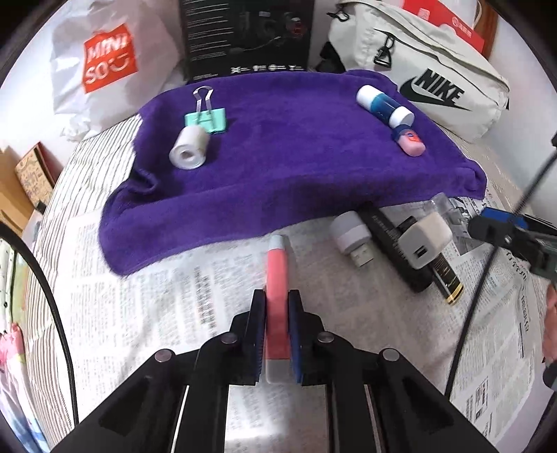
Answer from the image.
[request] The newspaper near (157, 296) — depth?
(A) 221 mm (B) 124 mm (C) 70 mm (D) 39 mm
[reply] B
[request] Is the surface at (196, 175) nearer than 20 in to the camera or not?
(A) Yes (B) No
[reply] A
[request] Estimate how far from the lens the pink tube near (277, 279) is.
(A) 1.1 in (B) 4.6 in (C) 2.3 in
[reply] B
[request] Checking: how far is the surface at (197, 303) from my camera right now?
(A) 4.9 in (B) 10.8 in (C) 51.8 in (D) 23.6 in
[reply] A
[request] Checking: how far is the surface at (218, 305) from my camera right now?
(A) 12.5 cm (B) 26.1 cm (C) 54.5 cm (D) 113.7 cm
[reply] A
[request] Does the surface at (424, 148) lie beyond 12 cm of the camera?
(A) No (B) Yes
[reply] B
